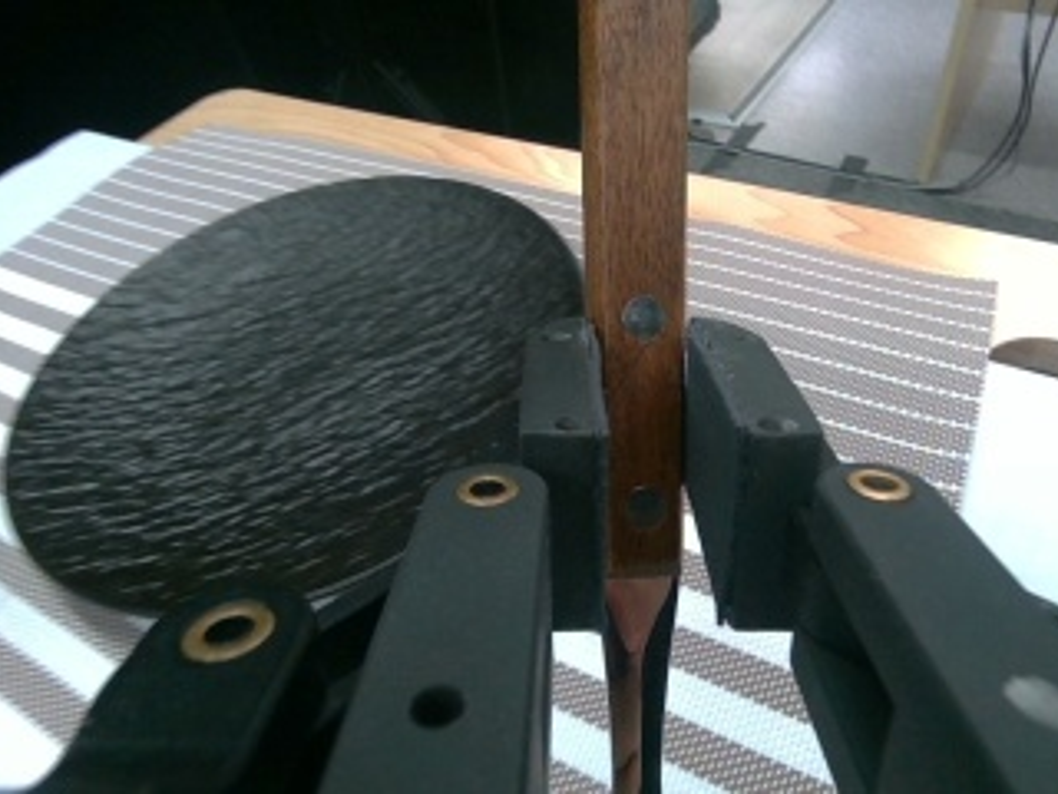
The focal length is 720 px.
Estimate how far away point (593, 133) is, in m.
0.093
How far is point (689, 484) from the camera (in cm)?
9.9
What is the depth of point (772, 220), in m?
0.343
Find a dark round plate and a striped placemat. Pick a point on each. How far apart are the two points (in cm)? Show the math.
Dark round plate: at (282, 375), depth ≈ 27.3 cm
Striped placemat: at (877, 332), depth ≈ 26.4 cm
Gap across the image ≈ 22.3 cm
Depth gap = 27.3 - 26.4 = 0.9 cm
Straight-line distance = sqrt(gap across the image^2 + depth gap^2) = sqrt(22.3^2 + 0.9^2) = 22.3 cm
